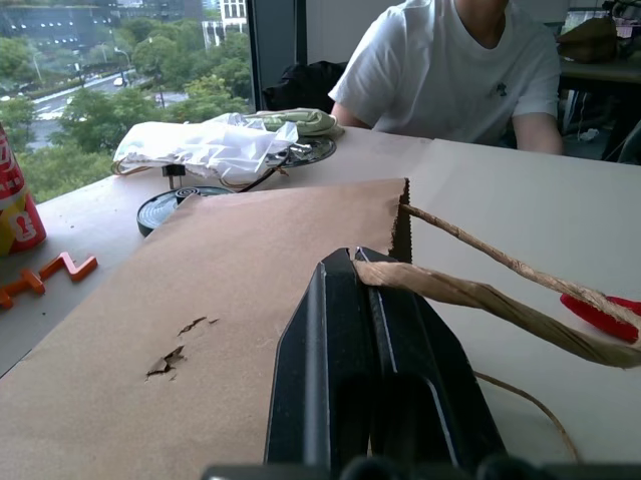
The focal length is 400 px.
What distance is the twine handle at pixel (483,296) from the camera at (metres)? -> 0.073 m, roughly.
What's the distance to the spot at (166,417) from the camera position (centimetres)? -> Approximately 10.9 cm.
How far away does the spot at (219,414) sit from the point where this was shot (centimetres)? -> Around 10.5 cm.
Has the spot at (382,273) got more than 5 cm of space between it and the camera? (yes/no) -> yes
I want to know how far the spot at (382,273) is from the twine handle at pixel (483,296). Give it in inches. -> roughly 0.7 in
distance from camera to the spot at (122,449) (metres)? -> 0.104 m.
